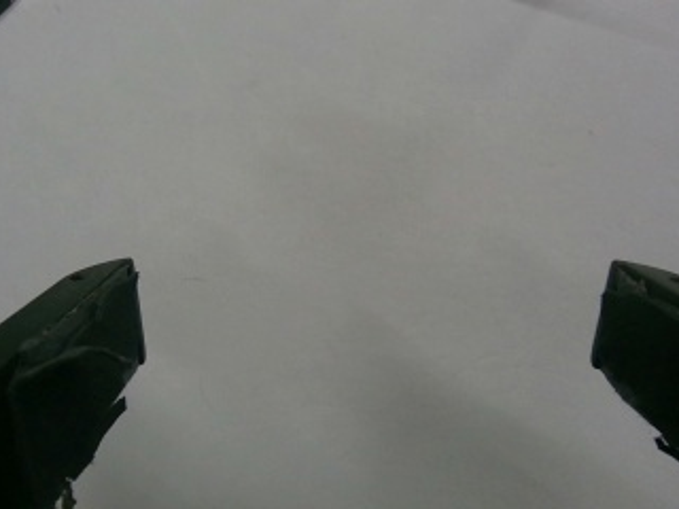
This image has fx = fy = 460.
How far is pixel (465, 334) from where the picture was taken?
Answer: Around 15.4 centimetres
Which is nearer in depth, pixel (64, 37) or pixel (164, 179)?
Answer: Pixel (164, 179)
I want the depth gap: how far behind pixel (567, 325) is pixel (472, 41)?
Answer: Around 5.8 centimetres
